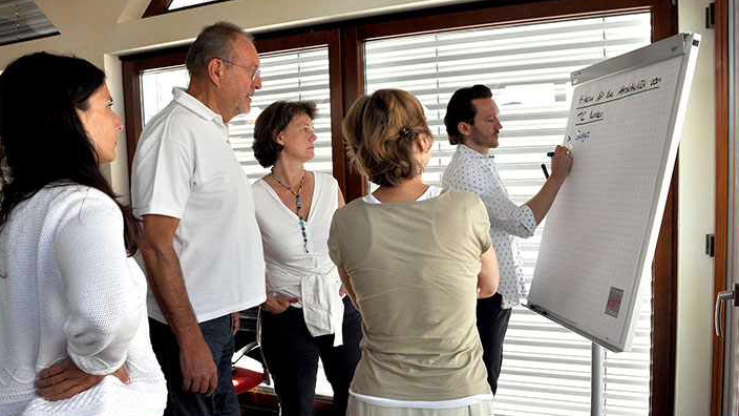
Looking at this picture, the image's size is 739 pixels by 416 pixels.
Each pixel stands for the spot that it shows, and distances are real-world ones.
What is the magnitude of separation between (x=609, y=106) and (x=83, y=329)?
4.98 feet

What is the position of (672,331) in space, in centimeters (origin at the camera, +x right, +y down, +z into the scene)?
(123, 50, 247)

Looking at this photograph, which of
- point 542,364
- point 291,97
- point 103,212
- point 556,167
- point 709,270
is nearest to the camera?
point 103,212

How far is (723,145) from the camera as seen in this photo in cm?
216

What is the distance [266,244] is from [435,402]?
3.31 feet

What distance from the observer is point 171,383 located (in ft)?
5.41

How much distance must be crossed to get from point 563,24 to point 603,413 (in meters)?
1.69

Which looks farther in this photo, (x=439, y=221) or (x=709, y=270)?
(x=709, y=270)

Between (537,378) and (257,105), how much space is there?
6.61 ft

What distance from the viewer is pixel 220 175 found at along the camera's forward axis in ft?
5.63

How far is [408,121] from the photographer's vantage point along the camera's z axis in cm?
145

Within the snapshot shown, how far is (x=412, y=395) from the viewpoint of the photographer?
1396mm

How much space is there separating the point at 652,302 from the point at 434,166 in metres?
1.12

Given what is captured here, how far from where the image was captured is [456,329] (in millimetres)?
1403

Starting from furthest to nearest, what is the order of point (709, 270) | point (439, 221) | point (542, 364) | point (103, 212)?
point (542, 364), point (709, 270), point (439, 221), point (103, 212)

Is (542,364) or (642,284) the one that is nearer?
(642,284)

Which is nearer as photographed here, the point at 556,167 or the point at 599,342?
the point at 599,342

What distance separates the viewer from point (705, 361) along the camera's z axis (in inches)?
92.9

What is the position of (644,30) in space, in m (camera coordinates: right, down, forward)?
(1.12, -0.72, 2.48)

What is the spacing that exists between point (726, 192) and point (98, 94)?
2.05m

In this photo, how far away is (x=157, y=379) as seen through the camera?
1191 mm

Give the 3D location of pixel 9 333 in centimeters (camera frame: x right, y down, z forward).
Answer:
(-64, 22, 109)

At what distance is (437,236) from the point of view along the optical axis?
137 centimetres
